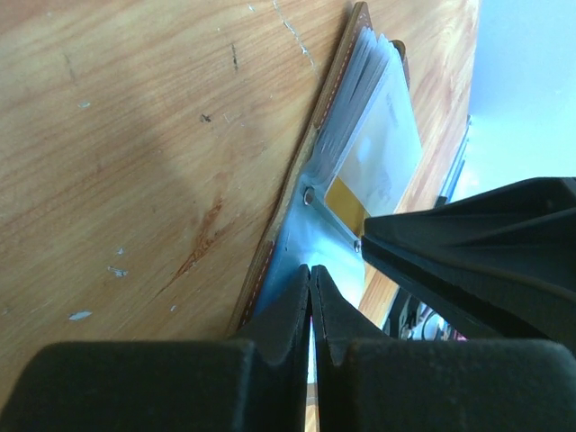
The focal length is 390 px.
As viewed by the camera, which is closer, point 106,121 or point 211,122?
point 106,121

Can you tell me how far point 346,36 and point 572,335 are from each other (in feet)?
0.419

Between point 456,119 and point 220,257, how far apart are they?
0.428 m

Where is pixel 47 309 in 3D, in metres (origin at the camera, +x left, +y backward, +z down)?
(0.043, -0.072, 0.017)

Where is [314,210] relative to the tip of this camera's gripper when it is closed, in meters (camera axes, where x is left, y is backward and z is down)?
(-0.001, -0.002, -0.022)

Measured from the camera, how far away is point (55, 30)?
0.211 ft

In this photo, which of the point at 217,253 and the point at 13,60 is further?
the point at 217,253

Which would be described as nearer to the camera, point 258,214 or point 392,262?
point 258,214

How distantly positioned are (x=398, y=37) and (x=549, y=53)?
1.393ft

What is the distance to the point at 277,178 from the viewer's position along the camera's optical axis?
0.131 m

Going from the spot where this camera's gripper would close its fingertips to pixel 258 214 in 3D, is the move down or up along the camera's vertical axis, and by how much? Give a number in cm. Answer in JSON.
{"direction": "up", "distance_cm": 2.0}

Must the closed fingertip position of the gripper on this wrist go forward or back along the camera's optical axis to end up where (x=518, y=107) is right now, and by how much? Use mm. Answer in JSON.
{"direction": "forward", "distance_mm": 412}

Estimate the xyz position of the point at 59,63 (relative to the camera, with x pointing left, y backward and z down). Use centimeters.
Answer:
(3.7, -6.6, -2.5)

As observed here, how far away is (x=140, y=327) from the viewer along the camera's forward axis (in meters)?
0.092

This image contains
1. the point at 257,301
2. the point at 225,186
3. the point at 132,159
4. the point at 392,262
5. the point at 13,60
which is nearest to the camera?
the point at 13,60

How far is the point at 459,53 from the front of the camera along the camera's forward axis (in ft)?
1.287

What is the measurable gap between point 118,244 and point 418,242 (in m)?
0.104

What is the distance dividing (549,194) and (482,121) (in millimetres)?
524

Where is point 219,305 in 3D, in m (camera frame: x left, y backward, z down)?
(0.020, -0.118, 0.027)

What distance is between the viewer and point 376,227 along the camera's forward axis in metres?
0.156

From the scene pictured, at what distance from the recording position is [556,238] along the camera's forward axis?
13.1cm

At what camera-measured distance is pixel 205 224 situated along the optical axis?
0.105m

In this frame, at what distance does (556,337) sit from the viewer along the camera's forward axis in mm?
106

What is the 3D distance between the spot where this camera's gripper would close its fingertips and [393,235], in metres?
0.035

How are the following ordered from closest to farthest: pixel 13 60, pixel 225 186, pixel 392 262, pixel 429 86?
pixel 13 60 → pixel 225 186 → pixel 392 262 → pixel 429 86

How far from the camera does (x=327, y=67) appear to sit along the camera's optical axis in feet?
0.482

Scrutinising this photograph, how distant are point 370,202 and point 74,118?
0.427 ft
